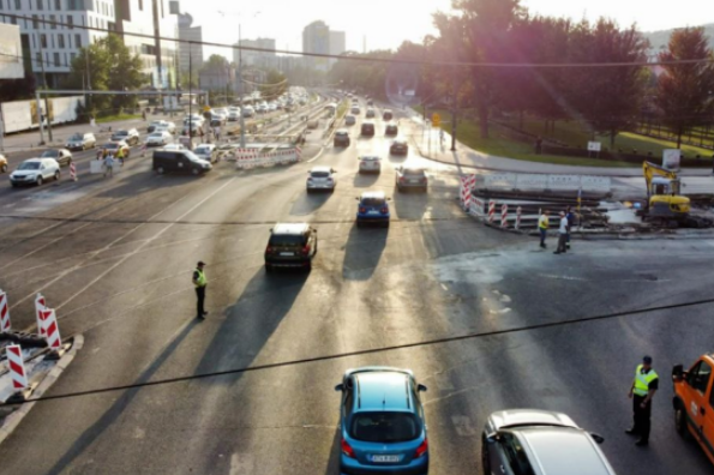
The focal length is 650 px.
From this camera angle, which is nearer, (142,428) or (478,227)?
(142,428)

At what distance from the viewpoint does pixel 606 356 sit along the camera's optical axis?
50.9 ft

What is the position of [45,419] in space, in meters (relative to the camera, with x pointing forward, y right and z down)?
(12.77, -6.05, 3.52)

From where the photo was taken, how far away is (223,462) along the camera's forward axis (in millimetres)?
11064

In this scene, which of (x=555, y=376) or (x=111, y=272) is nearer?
(x=555, y=376)

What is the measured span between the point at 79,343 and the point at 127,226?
45.0 ft

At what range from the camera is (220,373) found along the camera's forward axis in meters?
14.4

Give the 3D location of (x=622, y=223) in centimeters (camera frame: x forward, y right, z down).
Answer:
(3153, 1285, -67)

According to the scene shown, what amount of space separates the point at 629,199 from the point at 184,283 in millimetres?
26546

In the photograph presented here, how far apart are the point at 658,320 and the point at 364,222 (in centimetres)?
1400

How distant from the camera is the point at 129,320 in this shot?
18105 mm

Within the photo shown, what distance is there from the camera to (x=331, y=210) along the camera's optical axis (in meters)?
32.7

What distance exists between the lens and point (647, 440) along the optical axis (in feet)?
38.4

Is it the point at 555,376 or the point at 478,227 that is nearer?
the point at 555,376

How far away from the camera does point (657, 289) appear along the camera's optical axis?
68.0 feet

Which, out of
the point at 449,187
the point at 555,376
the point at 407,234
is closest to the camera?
the point at 555,376

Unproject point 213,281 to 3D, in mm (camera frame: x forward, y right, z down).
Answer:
(21582, -4736, 1440)

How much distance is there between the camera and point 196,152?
48.8m

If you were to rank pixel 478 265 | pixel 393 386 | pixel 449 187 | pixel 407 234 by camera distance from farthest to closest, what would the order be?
1. pixel 449 187
2. pixel 407 234
3. pixel 478 265
4. pixel 393 386

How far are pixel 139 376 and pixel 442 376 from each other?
670cm

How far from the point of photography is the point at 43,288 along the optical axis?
20958 millimetres

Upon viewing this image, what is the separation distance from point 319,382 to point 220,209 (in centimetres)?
2047

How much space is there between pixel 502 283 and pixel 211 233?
13.0m
